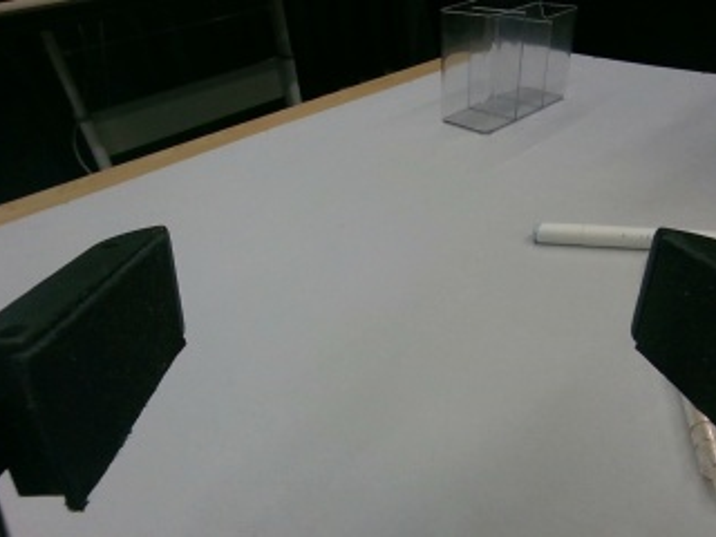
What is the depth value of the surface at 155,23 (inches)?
72 inches.
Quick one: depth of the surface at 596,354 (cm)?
23 centimetres.
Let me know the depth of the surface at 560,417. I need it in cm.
20 centimetres.
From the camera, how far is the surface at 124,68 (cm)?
180 centimetres.
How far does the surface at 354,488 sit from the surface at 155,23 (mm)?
2068 millimetres.
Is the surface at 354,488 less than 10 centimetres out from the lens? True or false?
False.
